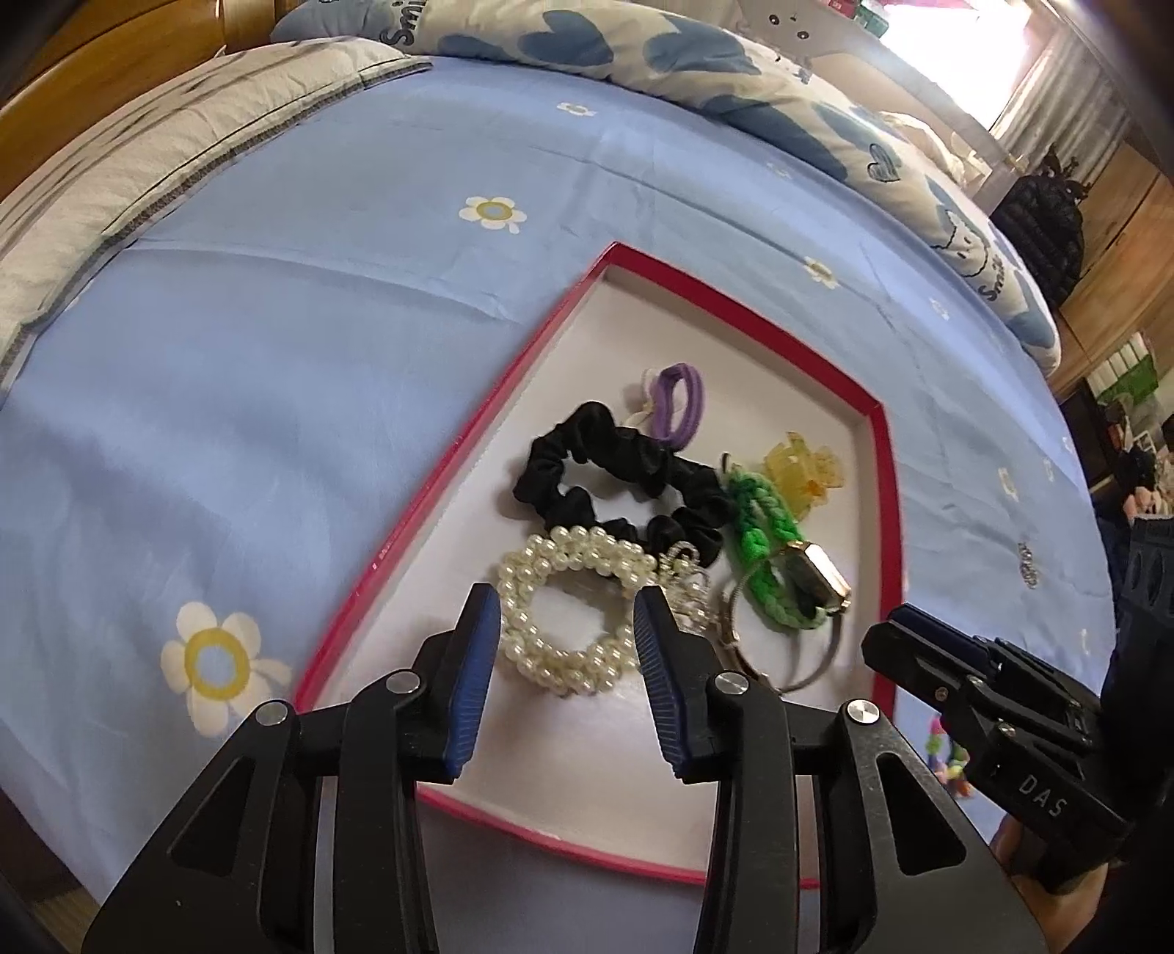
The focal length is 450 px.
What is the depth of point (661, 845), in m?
0.12
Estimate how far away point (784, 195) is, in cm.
45.1
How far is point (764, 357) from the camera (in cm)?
26.6
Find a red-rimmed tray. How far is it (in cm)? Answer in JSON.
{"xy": [572, 776], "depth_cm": 13.0}
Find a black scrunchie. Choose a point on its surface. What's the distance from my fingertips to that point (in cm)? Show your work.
Where the fingertips would meet: pixel (565, 601), depth ≈ 13.1 cm
Black scrunchie: pixel (588, 435), depth ≈ 17.1 cm
Forward = object depth - fingertip depth = 17.1 - 13.1 = 4.0 cm
Right of the fingertips ≈ 0.9 cm
Down from the fingertips ≈ -5.3 cm
Total distance = √(forward² + right² + down²) = √(4.0² + 0.9² + (-5.3)²) = 6.7 cm
